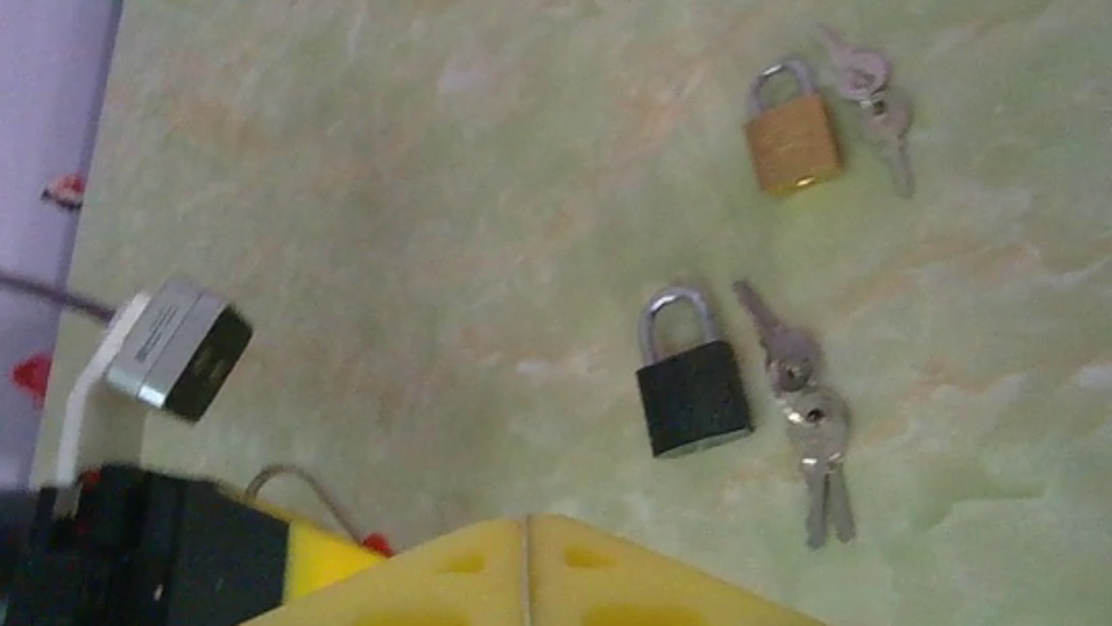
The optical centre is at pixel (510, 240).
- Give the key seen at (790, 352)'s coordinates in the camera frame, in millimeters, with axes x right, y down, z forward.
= 81, 32, 233
